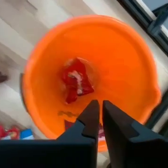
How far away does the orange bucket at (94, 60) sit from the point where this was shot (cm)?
The depth is 28.4 cm.

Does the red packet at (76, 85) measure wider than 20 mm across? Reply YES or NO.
YES

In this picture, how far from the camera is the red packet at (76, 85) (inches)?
11.3 in from the camera.

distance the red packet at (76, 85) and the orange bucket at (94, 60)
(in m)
Approximately 0.057 m.

